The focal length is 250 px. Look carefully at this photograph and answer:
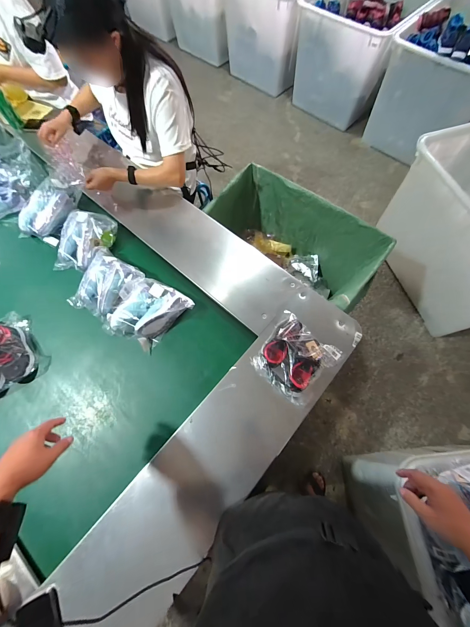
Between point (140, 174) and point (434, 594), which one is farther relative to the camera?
point (140, 174)

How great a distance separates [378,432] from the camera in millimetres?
1335

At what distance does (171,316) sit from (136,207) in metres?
0.535

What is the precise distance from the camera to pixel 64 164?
1054 millimetres

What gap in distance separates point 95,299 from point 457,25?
225.4 centimetres

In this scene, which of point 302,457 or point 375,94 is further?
point 375,94

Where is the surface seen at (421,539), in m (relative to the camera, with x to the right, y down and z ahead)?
(0.478, 0.580, 0.654)

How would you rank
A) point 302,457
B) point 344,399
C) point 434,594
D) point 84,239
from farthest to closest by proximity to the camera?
point 344,399 > point 302,457 > point 84,239 > point 434,594

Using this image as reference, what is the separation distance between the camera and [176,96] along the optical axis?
0.845 meters

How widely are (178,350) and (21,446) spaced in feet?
1.466

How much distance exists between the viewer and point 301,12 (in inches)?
70.77

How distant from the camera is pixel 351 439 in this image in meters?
1.338

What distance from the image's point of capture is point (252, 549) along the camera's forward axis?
35.8cm

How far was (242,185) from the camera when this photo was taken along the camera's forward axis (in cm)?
122.6

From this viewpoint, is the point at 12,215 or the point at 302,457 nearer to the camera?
the point at 12,215

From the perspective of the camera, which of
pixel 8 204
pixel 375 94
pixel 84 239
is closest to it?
pixel 84 239

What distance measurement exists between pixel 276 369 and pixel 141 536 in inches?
20.02

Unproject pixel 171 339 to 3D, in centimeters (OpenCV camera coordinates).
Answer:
(-20.6, 8.4, 82.5)

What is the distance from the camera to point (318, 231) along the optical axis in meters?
1.254

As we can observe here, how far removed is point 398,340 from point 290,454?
0.937m

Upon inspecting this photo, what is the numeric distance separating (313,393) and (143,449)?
504mm

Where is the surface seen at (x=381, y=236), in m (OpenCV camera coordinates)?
(0.584, -0.306, 1.011)

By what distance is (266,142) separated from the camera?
83.41 inches
